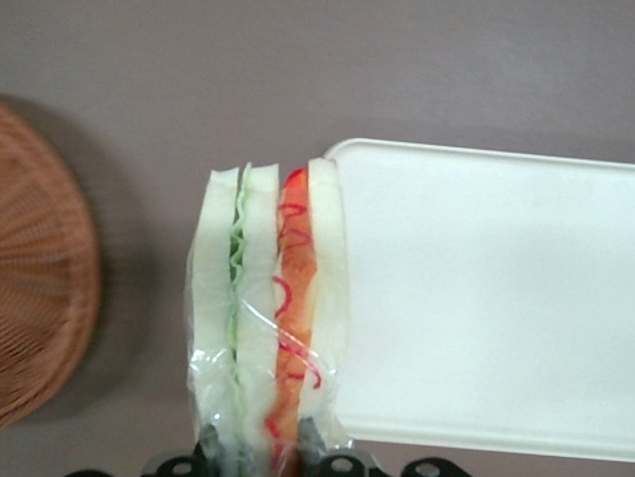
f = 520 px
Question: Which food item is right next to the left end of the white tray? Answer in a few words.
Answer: a wrapped sandwich

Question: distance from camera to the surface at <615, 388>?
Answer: Roughly 45.7 cm from the viewpoint.

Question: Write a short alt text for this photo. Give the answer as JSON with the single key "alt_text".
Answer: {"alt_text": "A gripper at a wrapped sandwich, with a white tray on the right and part of a round brown basket on the left."}

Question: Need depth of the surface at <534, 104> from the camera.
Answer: Around 42.5 cm.

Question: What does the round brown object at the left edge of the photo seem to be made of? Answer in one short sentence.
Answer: It seems to be made of woven wicker.

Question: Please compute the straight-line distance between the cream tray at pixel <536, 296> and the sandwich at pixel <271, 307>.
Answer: 38.1 cm or so.

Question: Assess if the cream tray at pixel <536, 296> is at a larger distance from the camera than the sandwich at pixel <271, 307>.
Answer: yes

